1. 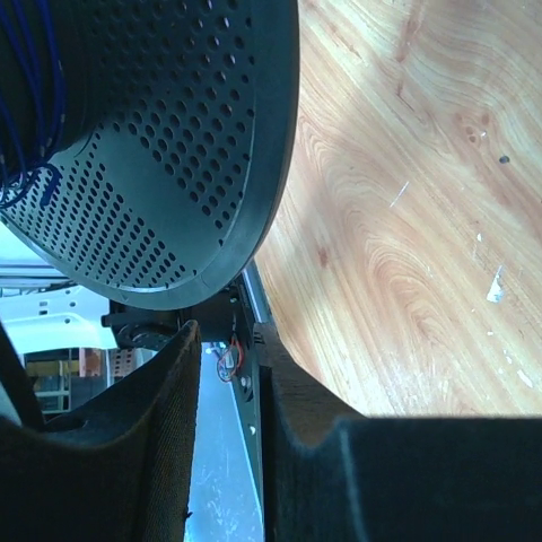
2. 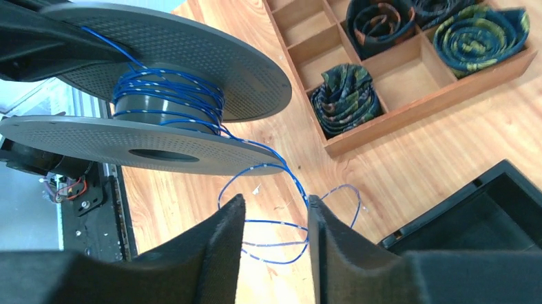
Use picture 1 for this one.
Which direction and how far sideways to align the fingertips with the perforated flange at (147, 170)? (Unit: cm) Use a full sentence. Measured sideways from the fingers, the position of the perforated flange at (147, 170) is 2.1 cm left.
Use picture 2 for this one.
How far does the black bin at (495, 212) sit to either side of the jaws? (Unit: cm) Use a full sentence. Measured sideways from the fingers, the position of the black bin at (495, 212) is 23.9 cm right.
